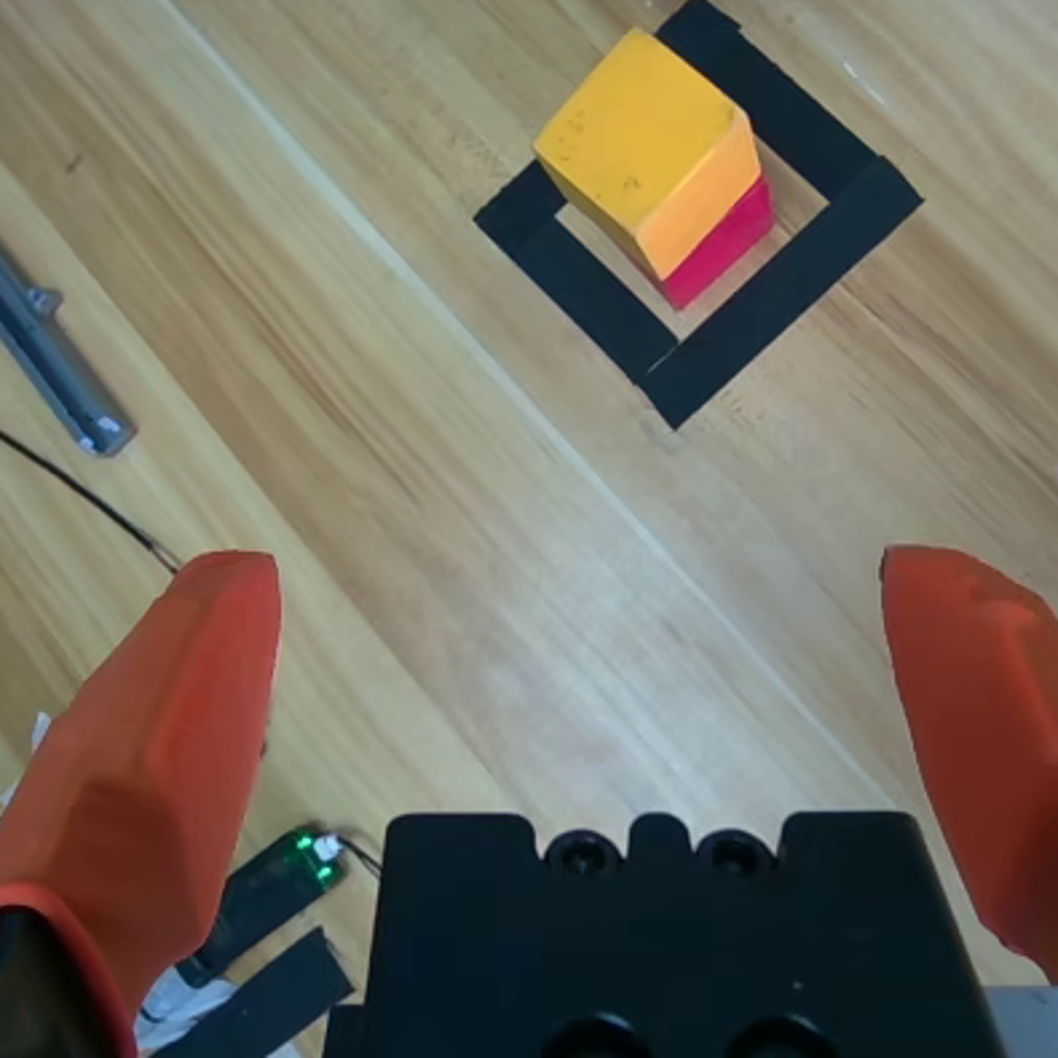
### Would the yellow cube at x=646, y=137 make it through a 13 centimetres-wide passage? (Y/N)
Y.

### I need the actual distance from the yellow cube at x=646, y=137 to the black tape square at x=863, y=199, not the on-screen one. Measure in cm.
9.7 centimetres.

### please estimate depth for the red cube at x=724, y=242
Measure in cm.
30.7 centimetres.

